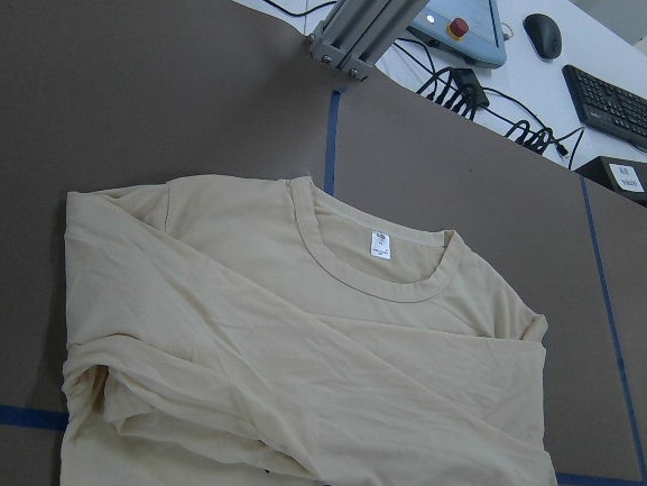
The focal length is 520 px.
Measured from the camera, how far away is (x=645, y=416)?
583mm

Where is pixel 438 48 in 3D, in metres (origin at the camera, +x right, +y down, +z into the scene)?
(0.188, -0.315, 0.854)

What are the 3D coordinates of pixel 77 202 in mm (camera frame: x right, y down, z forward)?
(-164, -27, 351)

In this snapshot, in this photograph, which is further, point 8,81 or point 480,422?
point 480,422

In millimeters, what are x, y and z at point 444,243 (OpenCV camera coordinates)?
(122, 0, 526)

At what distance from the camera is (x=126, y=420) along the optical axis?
0.307m

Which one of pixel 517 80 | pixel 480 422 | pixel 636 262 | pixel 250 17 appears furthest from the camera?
pixel 517 80

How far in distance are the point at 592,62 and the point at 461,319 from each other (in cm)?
96.9

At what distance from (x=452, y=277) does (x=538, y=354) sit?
0.366 ft

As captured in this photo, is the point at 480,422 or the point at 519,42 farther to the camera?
the point at 519,42

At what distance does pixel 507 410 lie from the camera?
1.506 ft

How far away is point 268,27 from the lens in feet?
1.718

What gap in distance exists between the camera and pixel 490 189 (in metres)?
0.607

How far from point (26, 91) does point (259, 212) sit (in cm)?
18.6

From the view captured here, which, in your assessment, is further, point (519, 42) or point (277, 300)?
point (519, 42)

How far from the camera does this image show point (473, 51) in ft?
2.828

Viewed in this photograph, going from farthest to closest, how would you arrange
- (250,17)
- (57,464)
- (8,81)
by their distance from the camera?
(250,17)
(8,81)
(57,464)

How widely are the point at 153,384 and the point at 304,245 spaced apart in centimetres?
18.2

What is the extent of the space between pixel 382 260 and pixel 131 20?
29.7cm

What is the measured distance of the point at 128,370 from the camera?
0.290m

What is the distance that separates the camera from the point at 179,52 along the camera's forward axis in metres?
0.454

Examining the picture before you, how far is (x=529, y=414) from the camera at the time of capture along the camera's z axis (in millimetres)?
460

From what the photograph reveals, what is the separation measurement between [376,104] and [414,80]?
253 millimetres
